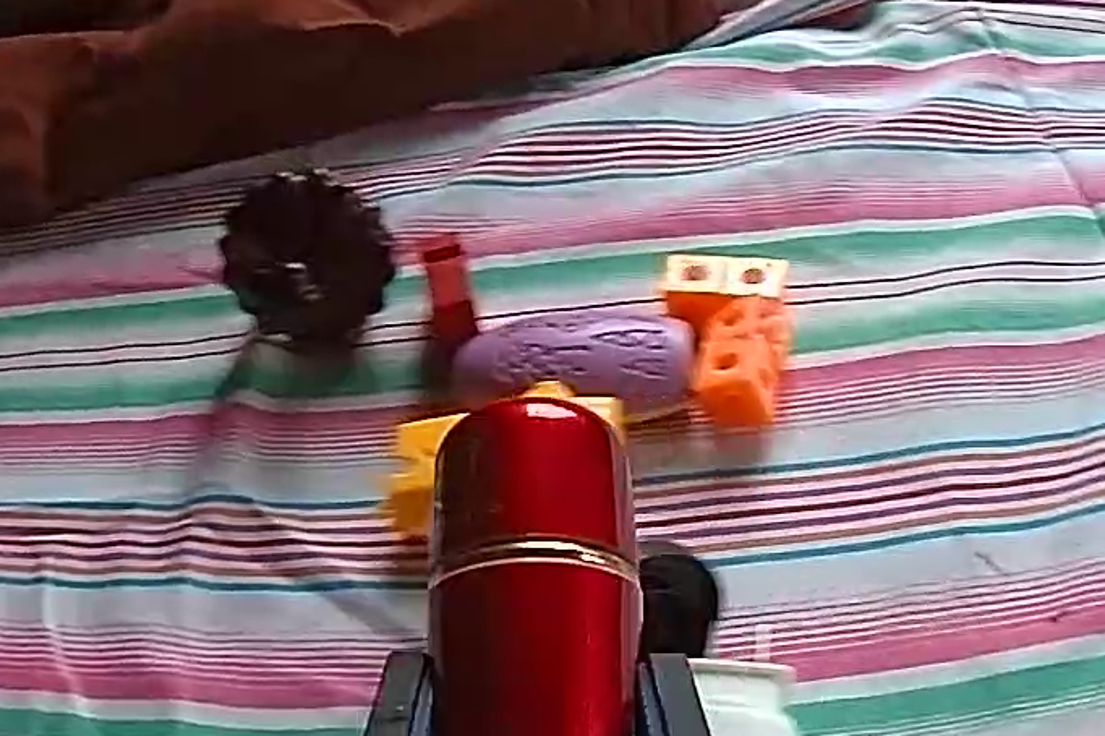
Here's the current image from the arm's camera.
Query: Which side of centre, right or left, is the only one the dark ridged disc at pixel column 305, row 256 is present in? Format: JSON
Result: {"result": "left"}
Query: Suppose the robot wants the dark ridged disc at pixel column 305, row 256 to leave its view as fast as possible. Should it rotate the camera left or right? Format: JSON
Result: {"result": "right"}
